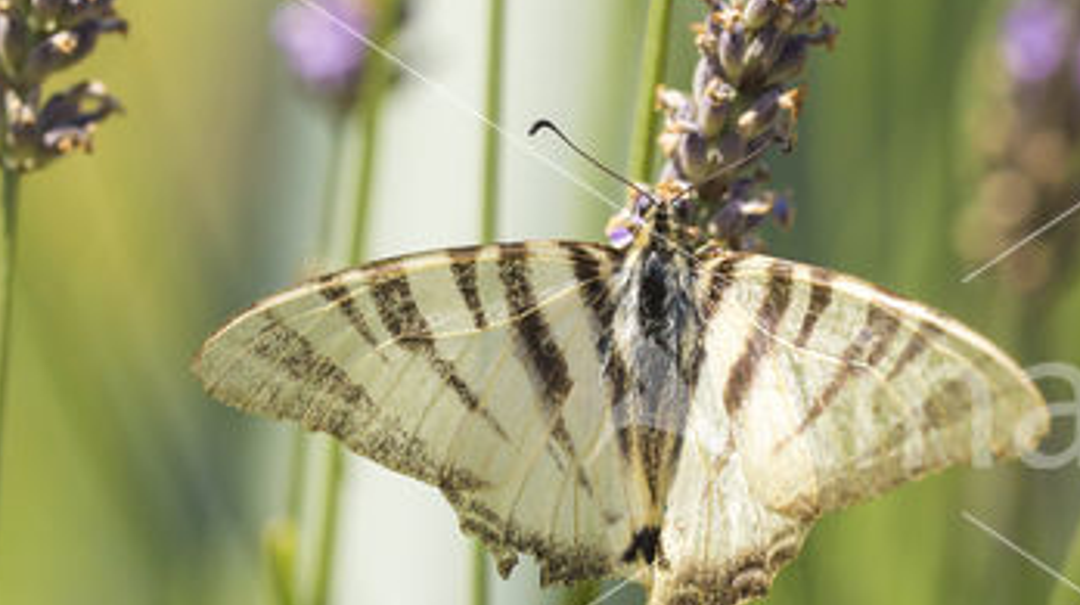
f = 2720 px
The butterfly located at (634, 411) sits 222 mm from the camera.
